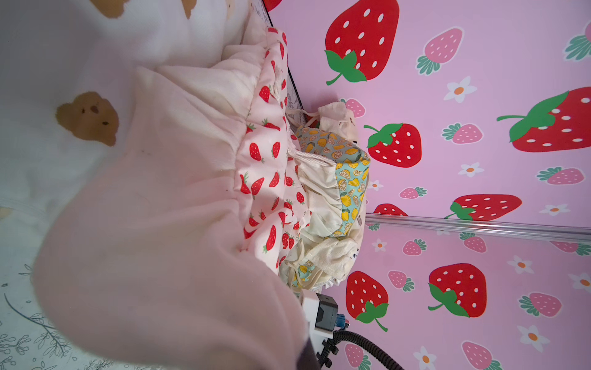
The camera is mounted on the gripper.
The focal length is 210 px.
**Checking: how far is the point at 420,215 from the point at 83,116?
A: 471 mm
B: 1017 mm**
B

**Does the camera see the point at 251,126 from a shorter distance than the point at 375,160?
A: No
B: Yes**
B

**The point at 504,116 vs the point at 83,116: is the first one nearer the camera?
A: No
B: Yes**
A

